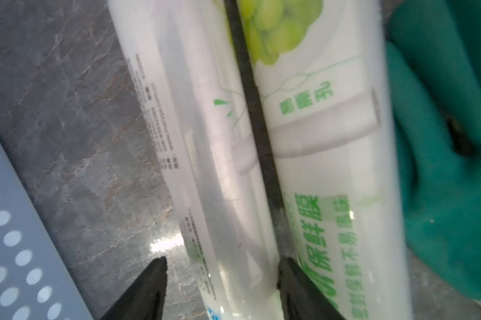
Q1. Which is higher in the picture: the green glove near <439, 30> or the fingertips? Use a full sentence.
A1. In the picture, the green glove near <439, 30> appears higher than the fingertips.

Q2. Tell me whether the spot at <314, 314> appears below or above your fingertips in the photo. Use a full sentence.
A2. The spot at <314, 314> appears below the fingertips in the photo.

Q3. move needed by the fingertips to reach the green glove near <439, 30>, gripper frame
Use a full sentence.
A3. In the tool frame, the green glove near <439, 30> is offset from the fingertips by 3.4 in right, 3.9 in up and 1.1 in forward.

